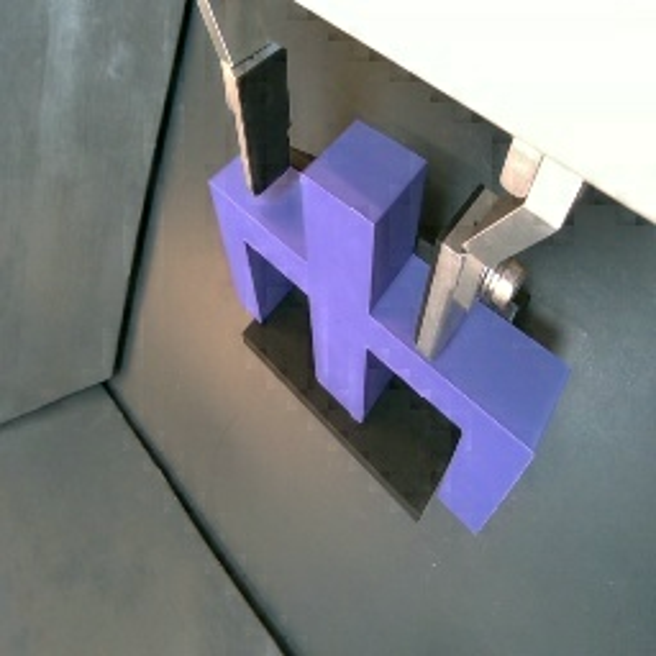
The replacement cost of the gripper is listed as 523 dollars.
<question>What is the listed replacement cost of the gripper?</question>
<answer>523 dollars.</answer>
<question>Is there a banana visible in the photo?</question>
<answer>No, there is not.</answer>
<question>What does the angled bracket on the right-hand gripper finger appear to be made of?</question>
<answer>It appears to be made of metal.</answer>
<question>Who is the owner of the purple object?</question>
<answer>The photo cannot show that.</answer>
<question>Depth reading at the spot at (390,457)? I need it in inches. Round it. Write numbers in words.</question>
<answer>Eight inches.</answer>
